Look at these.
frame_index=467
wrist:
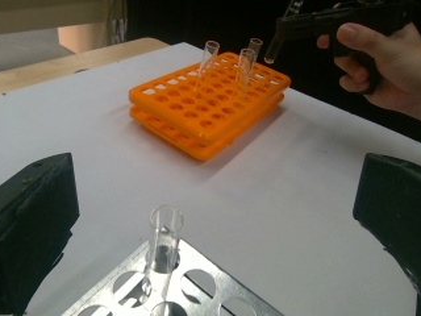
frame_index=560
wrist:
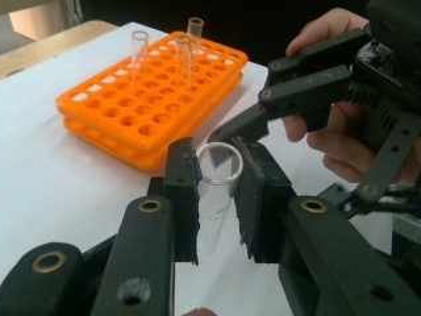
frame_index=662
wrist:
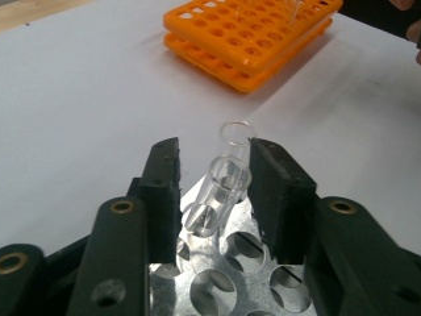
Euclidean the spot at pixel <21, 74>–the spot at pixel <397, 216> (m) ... 0.376
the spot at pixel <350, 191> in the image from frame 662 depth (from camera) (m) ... 0.259
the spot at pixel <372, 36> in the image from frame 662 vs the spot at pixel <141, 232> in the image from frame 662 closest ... spot at pixel <141, 232> in the image from frame 662
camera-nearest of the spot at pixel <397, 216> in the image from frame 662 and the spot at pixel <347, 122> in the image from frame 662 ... spot at pixel <397, 216> in the image from frame 662
